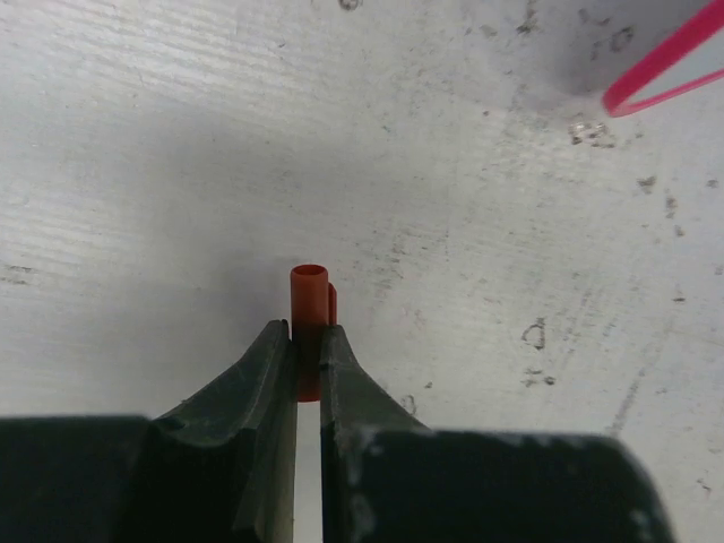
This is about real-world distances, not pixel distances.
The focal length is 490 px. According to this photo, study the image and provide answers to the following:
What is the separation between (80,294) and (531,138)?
15.8 cm

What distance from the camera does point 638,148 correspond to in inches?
7.57

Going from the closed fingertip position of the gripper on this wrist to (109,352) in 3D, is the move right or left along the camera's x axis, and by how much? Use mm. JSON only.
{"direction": "left", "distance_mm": 65}

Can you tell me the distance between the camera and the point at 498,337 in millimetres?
198

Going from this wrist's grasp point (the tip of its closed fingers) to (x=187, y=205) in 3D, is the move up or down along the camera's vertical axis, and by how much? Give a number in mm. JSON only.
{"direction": "up", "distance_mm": 39}

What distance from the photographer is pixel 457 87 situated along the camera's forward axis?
16.2 cm

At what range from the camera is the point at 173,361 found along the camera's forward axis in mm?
158

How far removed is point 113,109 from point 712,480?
330 mm

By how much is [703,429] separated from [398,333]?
0.182 meters

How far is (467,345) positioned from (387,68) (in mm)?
106

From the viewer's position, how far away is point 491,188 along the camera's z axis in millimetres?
177

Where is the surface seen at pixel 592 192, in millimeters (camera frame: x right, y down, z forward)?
(87, -30, 191)

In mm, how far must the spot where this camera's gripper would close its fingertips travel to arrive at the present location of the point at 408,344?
51

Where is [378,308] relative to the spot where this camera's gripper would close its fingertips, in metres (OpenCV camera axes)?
(0.022, -0.006, 0.028)

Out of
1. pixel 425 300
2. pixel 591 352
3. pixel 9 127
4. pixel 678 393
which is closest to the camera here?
pixel 9 127

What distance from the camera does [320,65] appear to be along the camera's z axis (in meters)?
0.147

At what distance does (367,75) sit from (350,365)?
0.306 ft

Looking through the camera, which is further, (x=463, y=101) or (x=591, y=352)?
(x=591, y=352)

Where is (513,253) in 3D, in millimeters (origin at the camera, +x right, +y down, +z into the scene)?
(56, -7, 188)

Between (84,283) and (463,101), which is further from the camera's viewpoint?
(463,101)

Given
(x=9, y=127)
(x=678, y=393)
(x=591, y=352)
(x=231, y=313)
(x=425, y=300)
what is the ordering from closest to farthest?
(x=9, y=127), (x=231, y=313), (x=425, y=300), (x=591, y=352), (x=678, y=393)

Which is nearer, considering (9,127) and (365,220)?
(9,127)

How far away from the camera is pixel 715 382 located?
0.248 meters

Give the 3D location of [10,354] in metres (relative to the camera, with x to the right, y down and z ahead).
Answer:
(-0.108, 0.026, 0.141)

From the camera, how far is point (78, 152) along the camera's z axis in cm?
13.2

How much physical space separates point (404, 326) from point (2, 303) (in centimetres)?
13.1

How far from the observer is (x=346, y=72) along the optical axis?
150 mm
